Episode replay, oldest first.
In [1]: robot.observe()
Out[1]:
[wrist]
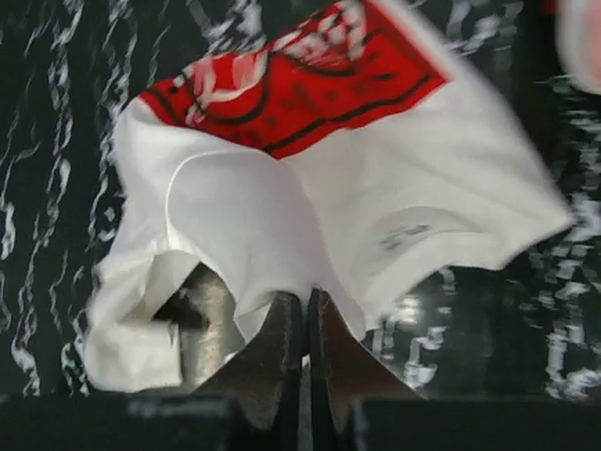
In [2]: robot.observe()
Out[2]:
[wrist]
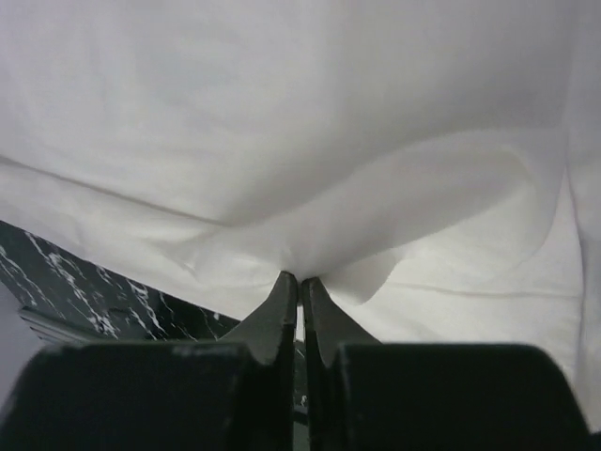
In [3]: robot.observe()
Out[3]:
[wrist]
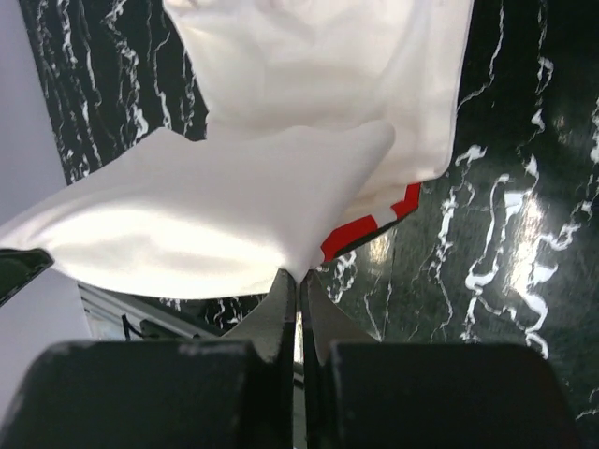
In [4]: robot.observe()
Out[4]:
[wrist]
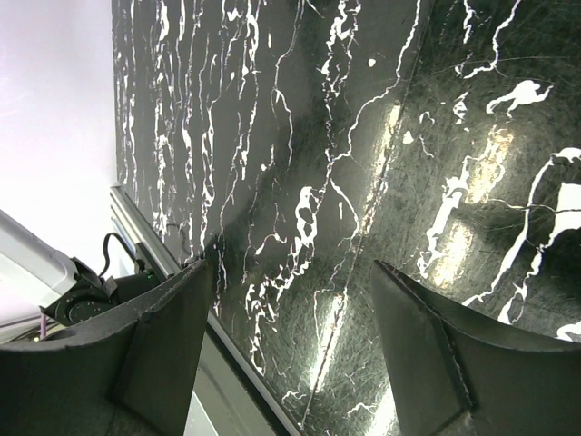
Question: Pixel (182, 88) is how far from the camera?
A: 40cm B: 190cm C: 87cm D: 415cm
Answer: A: 40cm

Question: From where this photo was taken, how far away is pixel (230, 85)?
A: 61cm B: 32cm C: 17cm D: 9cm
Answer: B: 32cm

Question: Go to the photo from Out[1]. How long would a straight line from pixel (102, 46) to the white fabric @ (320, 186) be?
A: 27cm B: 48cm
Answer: A: 27cm

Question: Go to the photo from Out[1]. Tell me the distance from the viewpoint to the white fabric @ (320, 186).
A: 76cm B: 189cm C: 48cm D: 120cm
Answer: C: 48cm

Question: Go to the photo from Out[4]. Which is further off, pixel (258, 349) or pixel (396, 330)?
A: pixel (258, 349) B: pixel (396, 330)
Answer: A: pixel (258, 349)

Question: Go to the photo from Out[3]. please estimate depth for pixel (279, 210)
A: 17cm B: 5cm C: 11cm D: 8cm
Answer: A: 17cm

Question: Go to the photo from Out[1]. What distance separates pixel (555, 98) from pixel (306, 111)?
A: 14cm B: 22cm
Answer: B: 22cm

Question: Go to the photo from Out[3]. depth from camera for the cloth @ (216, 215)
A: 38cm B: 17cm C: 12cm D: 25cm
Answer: B: 17cm

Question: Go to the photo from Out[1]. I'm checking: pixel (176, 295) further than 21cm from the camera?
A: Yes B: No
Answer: A: Yes

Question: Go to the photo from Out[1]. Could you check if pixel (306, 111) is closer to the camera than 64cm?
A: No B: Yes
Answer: B: Yes

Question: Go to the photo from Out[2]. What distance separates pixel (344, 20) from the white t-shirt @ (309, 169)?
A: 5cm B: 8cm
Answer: B: 8cm

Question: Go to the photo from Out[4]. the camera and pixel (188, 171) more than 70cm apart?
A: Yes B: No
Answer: B: No

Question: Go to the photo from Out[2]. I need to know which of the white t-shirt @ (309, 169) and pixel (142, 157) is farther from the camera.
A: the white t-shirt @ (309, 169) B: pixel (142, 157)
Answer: B: pixel (142, 157)

